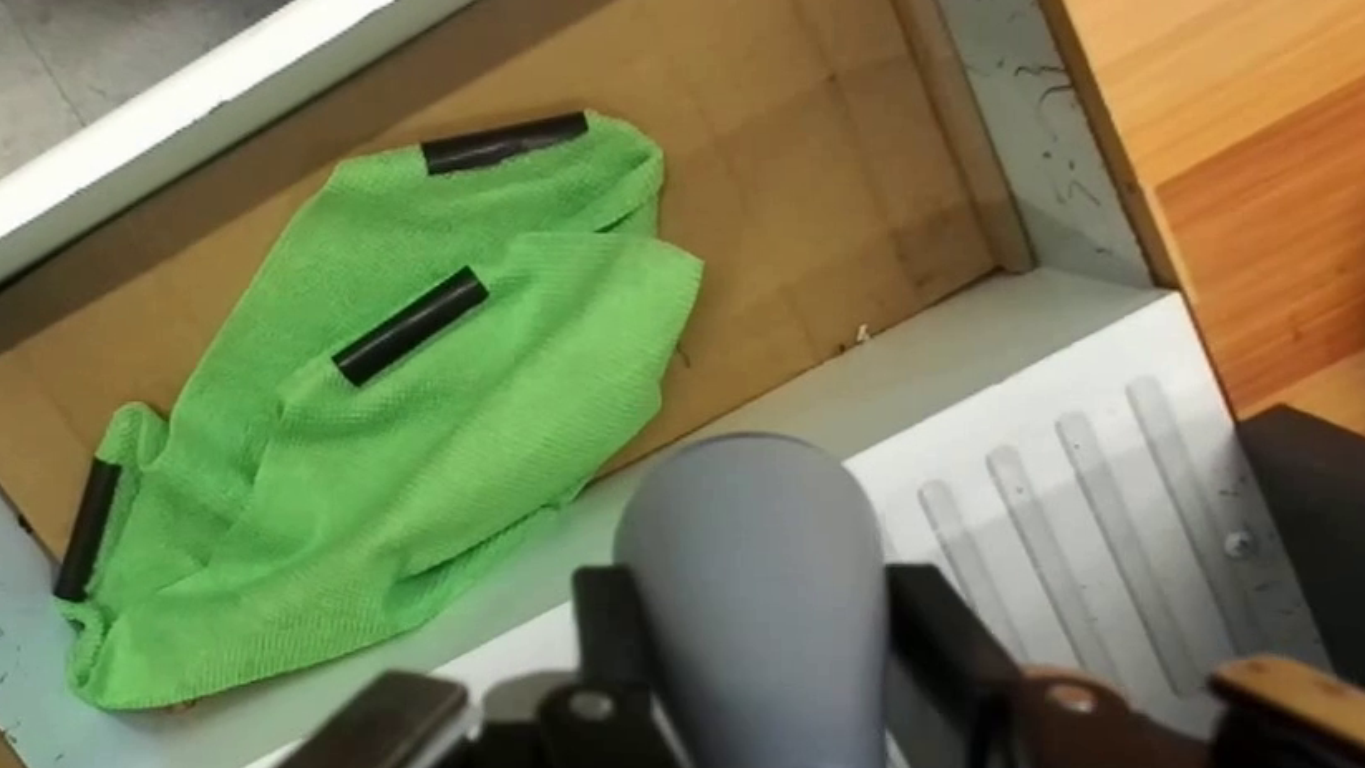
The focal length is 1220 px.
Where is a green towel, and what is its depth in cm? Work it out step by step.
Location: (327, 495)
Opposite edges: (88, 699), (648, 139)
Size in the image = sqrt((648 - 88)^2 + (699 - 139)^2) = 792 px
Real size: about 24.6 cm
Depth = focal length * real size / size in the image = 1220 * 24.6 / 792 = 37.9 cm
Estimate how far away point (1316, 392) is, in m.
0.281
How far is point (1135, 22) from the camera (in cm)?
25.9
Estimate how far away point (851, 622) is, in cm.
14.9
